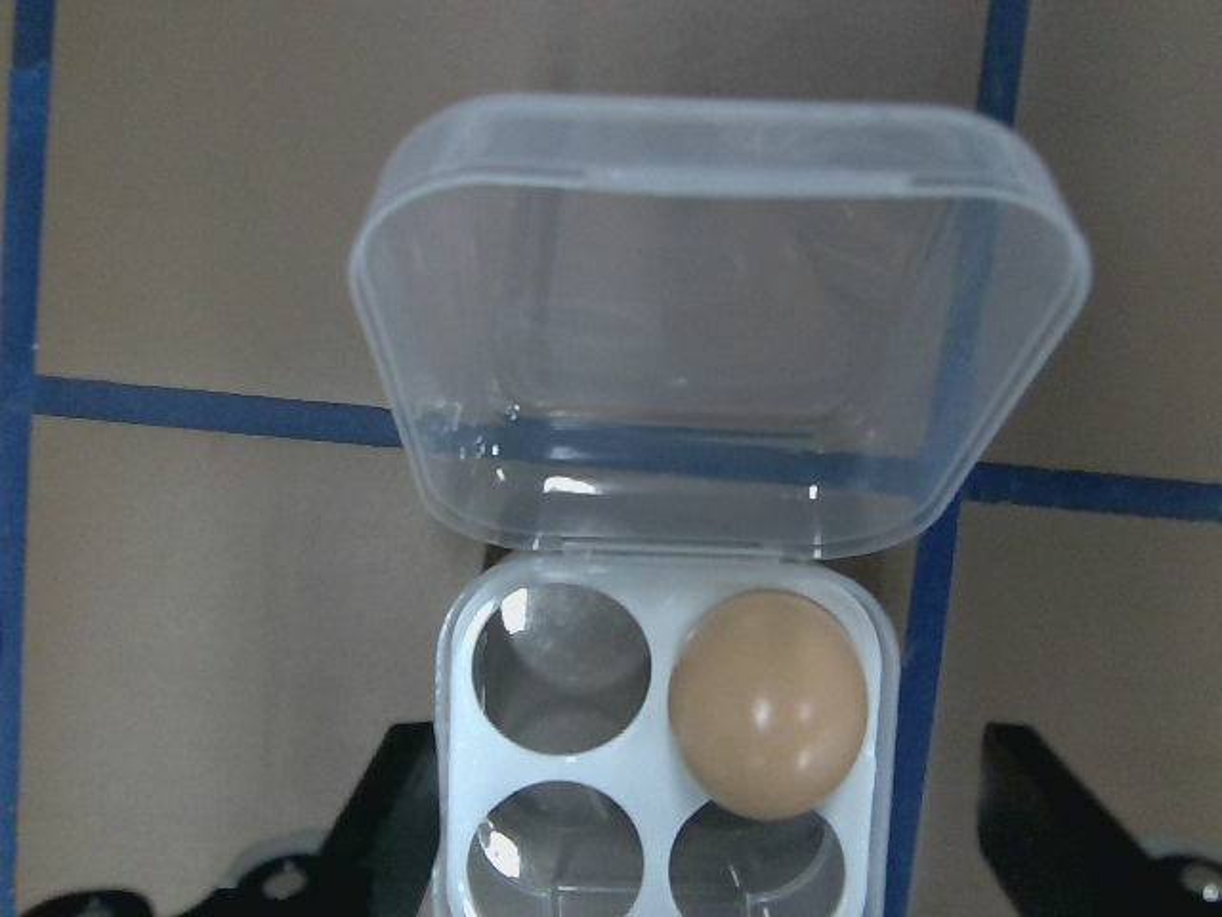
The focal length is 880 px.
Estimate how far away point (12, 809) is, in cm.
23.1
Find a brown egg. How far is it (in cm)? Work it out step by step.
Position in the image: (770, 702)
Opposite edges: (734, 599), (805, 811)
Size in pixels = √((805 − 734)² + (811 − 599)²) = 224 px
Physical size ≈ 4.3 cm
Depth = focal length × physical size / size in pixels = 880 × 4.3 / 224 = 16.9 cm
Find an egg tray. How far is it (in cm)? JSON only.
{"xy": [569, 830], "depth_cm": 21.5}
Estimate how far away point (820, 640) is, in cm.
17.8
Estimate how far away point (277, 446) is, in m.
0.223
